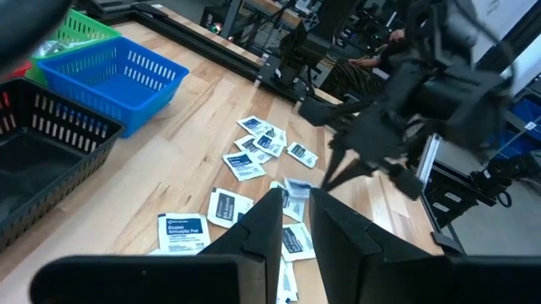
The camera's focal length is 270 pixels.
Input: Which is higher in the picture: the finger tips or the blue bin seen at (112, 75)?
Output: the blue bin seen at (112, 75)
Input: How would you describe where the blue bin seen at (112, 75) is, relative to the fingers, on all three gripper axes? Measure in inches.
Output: left by 9.9; up by 1.1; forward by 12.8
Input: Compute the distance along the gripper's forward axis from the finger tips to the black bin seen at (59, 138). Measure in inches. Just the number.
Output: 6.8
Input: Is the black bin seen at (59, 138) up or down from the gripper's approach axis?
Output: down
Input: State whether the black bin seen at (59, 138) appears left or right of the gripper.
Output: left
